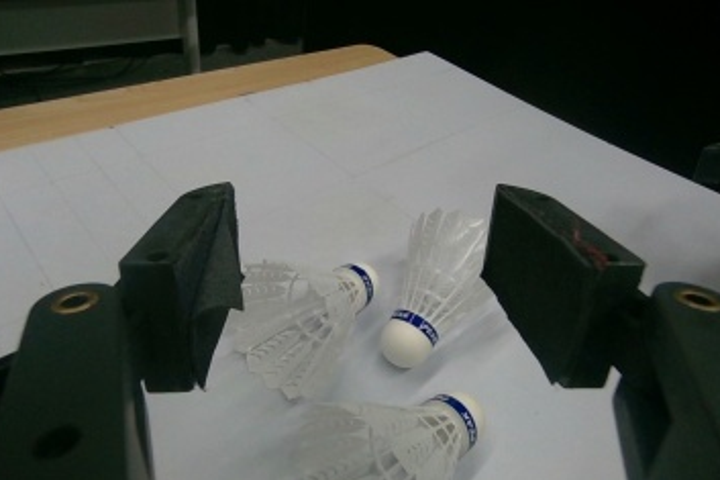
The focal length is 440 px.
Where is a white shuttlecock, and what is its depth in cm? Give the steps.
Location: (447, 291)
Edges: (425, 359), (464, 217)
Size in the image = √((464 − 425)² + (359 − 217)²) = 147 px
Real size ≈ 7.4 cm
Distance = focal length × real size ÷ size in the image = 440 × 7.4 ÷ 147 = 22.1 cm
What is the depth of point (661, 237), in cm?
34.2
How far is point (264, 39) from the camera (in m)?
1.984
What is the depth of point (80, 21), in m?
1.449
